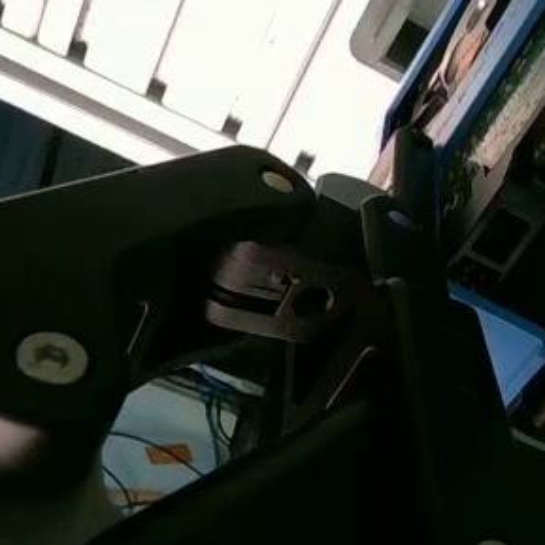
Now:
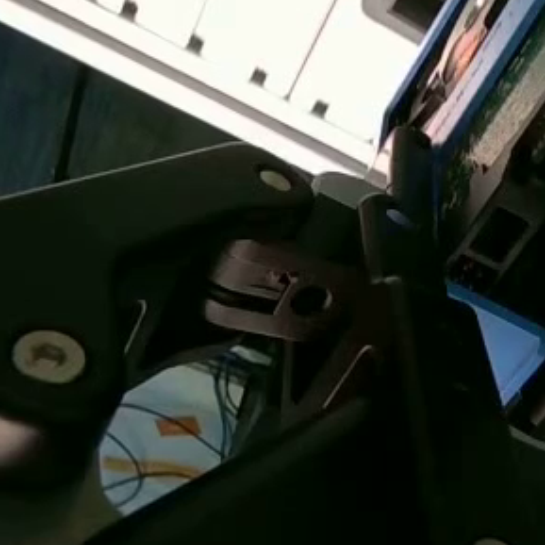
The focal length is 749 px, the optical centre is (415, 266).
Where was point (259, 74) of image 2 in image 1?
[232, 123]
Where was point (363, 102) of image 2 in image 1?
[353, 157]
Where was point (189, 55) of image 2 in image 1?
[149, 103]
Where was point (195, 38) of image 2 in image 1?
[156, 82]
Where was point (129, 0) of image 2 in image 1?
[76, 40]
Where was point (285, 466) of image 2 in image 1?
on the gripper
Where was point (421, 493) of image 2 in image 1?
on the gripper
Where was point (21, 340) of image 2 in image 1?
on the gripper
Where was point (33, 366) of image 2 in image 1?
on the gripper
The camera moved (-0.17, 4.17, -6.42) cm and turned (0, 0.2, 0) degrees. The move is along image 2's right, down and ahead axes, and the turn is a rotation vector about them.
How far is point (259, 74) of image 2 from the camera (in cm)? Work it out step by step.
In image 1: (232, 123)
Lens distortion: small
Without the rotation = (232, 123) rotated by (0, -0.2, 0) degrees = (229, 123)
Parallax in y = 123 - 74 = 49 px
Pixels from centre = 123 - 266 = -143 px
Depth = (focal length × move down - pixels from centre × move ahead) / parallax = (749 × 4.17 - (-143) × (-6.42)) / 49 = (3123.33 - 918.06) / 49 = 2205.27 / 49 = 45.0 cm
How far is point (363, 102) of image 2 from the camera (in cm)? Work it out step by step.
In image 1: (353, 157)
Lens distortion: small
Without the rotation = (353, 157) rotated by (0, -0.2, 0) degrees = (350, 157)
Parallax in y = 157 - 102 = 55 px
Pixels from centre = 157 - 266 = -109 px
Depth = (focal length × move down - pixels from centre × move ahead) / parallax = (749 × 4.17 - (-109) × (-6.42)) / 55 = (3123.33 - 699.78) / 55 = 2423.55 / 55 = 44.1 cm
